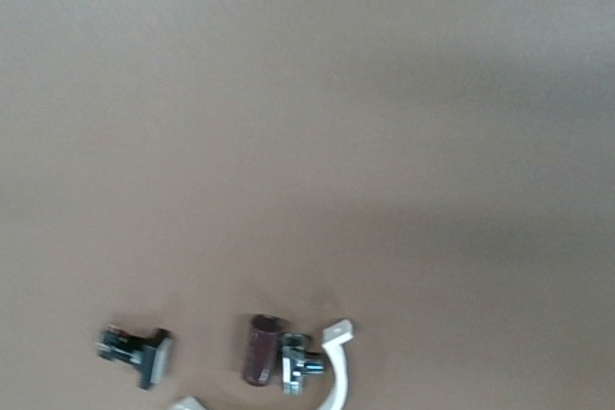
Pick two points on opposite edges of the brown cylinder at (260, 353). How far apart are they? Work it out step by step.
Real size ≈ 6.7 cm
Endpoints: (253, 385), (269, 315)
Size in pixels = √((269 − 253)² + (385 − 315)²) = 72 px
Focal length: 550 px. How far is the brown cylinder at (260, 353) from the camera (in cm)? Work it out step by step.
Depth = focal length × real size ÷ size in pixels = 550 × 6.7 ÷ 72 = 51.2 cm
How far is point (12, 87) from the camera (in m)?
0.430
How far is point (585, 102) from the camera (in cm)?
40.5
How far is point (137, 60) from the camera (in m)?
0.415
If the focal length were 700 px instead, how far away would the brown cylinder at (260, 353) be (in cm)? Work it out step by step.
Depth = focal length × real size ÷ size in pixels = 700 × 6.7 ÷ 72 = 65.1 cm
